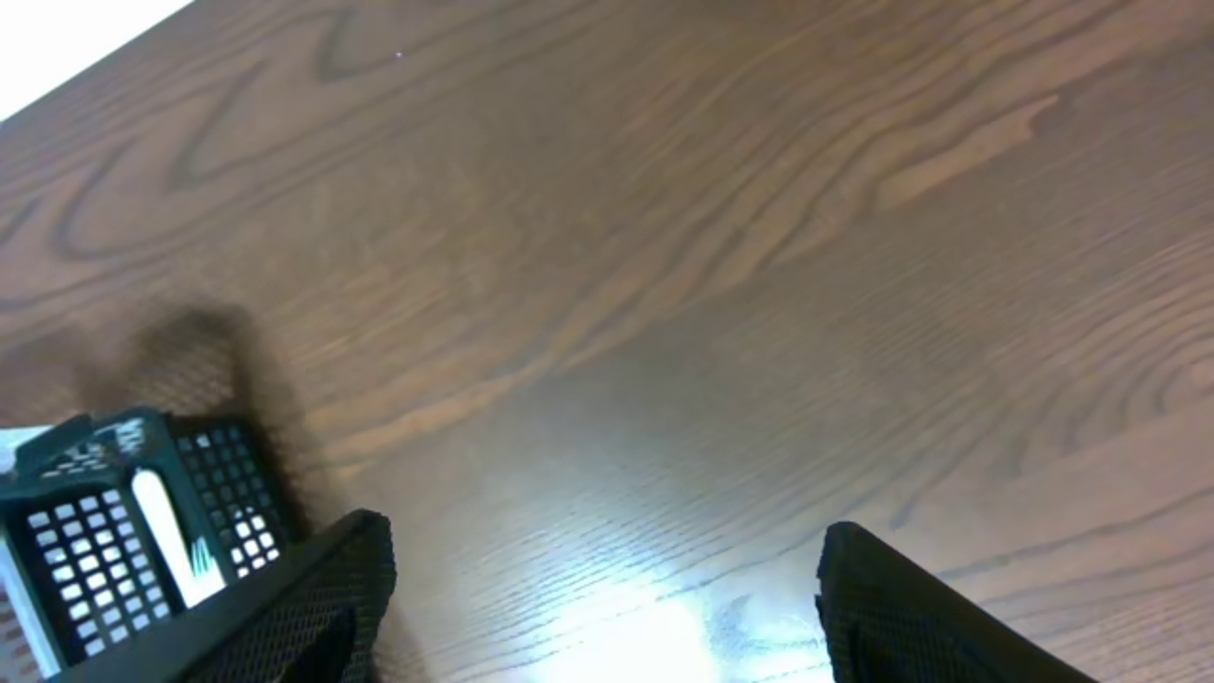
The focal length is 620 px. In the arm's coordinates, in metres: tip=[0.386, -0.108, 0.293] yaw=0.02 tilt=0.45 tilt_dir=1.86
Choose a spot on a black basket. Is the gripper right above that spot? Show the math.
Black basket: at (90, 585)
Where the gripper would land: (663, 396)
Error right in the picture ≈ -0.354 m
Error up in the picture ≈ -0.118 m
Picture right, in the arm's axes = (cos(yaw), sin(yaw)) = (cos(0.02), sin(0.02)) = (1.000, 0.020)
Picture up, in the arm's axes = (-sin(yaw), cos(yaw)) = (-0.020, 1.000)
Move = error right × picture right + error up × picture up = -0.354 × (1.000, 0.020) + (-0.118) × (-0.020, 1.000) = (-0.352, -0.125) m
New position = tip + move = (0.386, -0.108) + (-0.352, -0.125) = (0.034, -0.233) m
Distance to move = √((-0.352)² + (-0.125)²) = 0.374 m
Lined up (within 0.02 m)? 0.374 ≥ 0.02, so no
